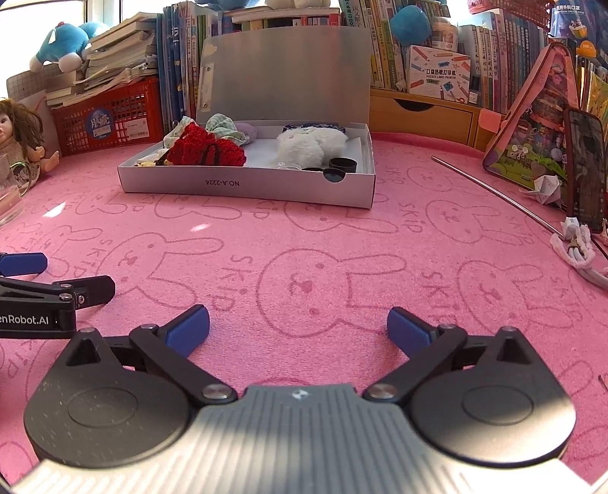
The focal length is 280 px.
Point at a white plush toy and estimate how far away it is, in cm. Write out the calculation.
Position in the image: (304, 146)
Opposite edges: (278, 147), (344, 146)
Size in pixels = sqrt((344 - 278)**2 + (147 - 146)**2) = 66 px
Actual size ~ 8.1 cm
Depth = focal length * actual size / size in pixels = 280 * 8.1 / 66 = 34.4 cm
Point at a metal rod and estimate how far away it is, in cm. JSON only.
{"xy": [541, 222], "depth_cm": 24.6}
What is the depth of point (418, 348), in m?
0.10
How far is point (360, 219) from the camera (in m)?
0.25
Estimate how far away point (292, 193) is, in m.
0.27
